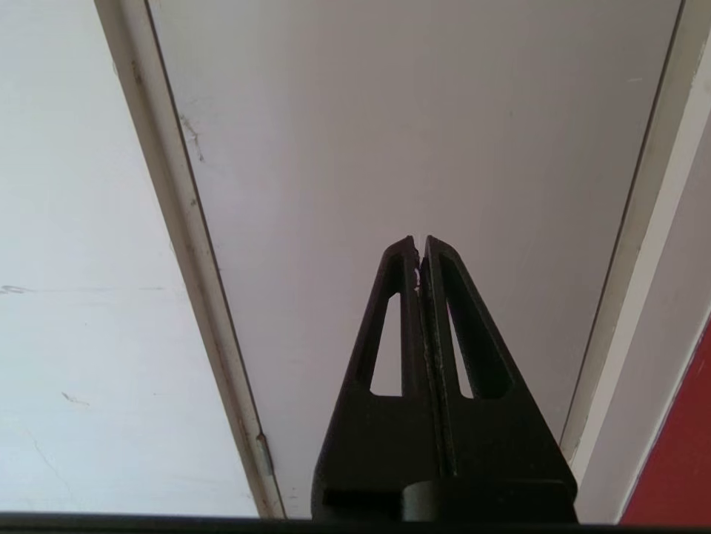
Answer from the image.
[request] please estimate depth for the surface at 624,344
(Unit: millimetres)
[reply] 643 millimetres
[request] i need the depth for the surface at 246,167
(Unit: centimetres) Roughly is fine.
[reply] 56 centimetres
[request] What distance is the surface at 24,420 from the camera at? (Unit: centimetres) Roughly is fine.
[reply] 81 centimetres
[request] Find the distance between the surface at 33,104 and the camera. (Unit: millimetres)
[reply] 512 millimetres
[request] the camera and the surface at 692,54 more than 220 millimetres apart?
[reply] yes
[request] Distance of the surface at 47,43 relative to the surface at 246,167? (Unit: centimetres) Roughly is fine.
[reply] 22 centimetres
